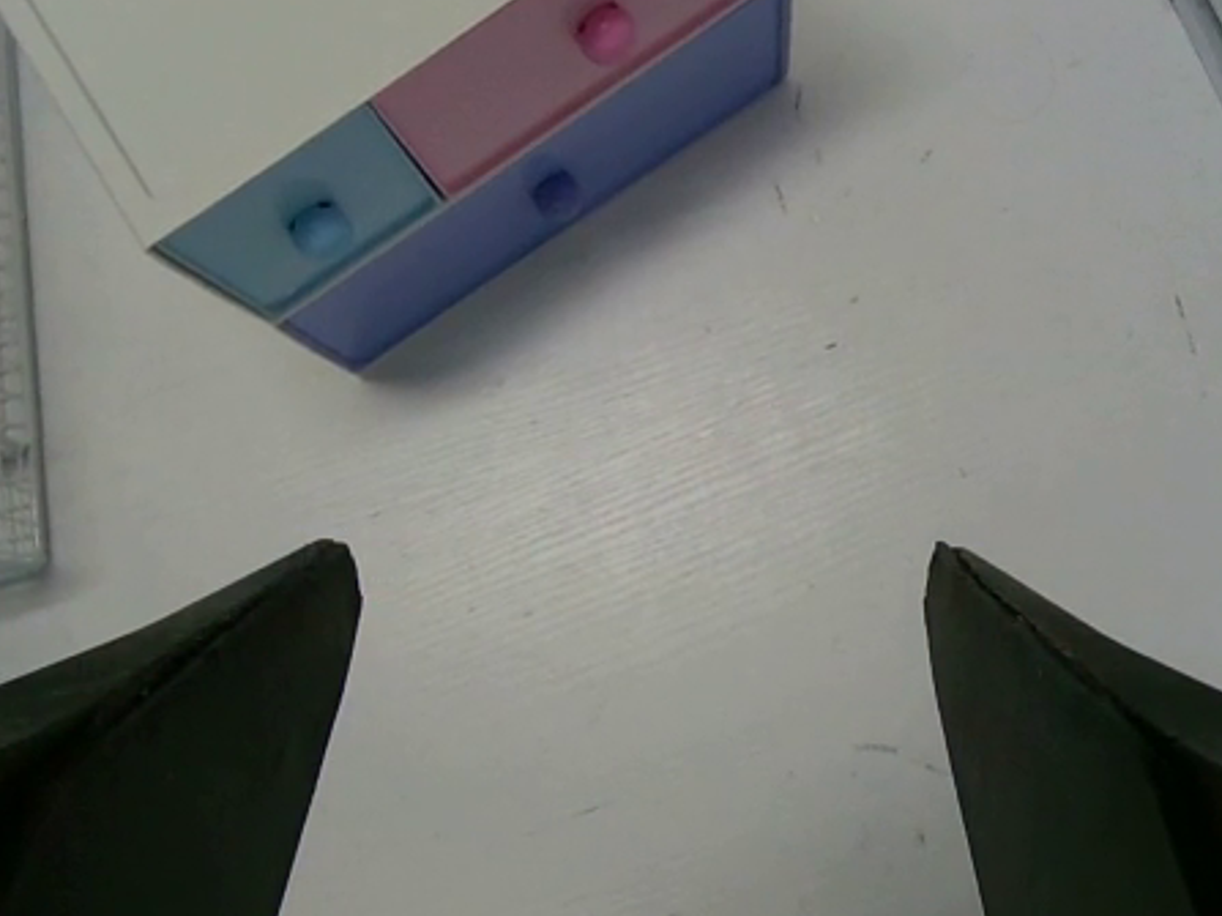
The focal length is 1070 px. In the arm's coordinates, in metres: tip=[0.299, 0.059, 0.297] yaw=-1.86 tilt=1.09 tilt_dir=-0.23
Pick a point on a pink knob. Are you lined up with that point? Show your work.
Pink knob: pixel (608, 28)
Going straight down, the gripper lands at: (750, 638)
Offset right in the image: about -0.038 m
Offset up in the image: about 0.188 m
Image right, in the arm's axes = (cos(yaw), sin(yaw)) = (cos(-1.86), sin(-1.86)) = (-0.285, -0.958)
Image up, in the arm's axes = (-sin(yaw), cos(yaw)) = (0.958, -0.285)
Move = offset right * image right + offset up * image up = -0.038 * (-0.285, -0.958) + 0.188 * (0.958, -0.285) = (0.191, -0.017) m
Target = tip + move = (0.299, 0.059) + (0.191, -0.017) = (0.490, 0.042) m
Distance to move = sqrt(0.191^2 + (-0.017)^2) = 0.192 m
Lined up (within 0.02 m)? 0.192 >= 0.02, so no
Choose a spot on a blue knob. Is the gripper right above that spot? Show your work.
Blue knob: pixel (321, 231)
Going straight down, the gripper lands at: (750, 638)
Offset right in the image: about -0.131 m
Offset up in the image: about 0.125 m
Image right, in the arm's axes = (cos(yaw), sin(yaw)) = (cos(-1.86), sin(-1.86)) = (-0.285, -0.958)
Image up, in the arm's axes = (-sin(yaw), cos(yaw)) = (0.958, -0.285)
Move = offset right * image right + offset up * image up = -0.131 * (-0.285, -0.958) + 0.125 * (0.958, -0.285) = (0.157, 0.090) m
Target = tip + move = (0.299, 0.059) + (0.157, 0.090) = (0.456, 0.149) m
Distance to move = sqrt(0.157^2 + 0.090^2) = 0.181 m
Lined up (within 0.02 m)? 0.181 >= 0.02, so no
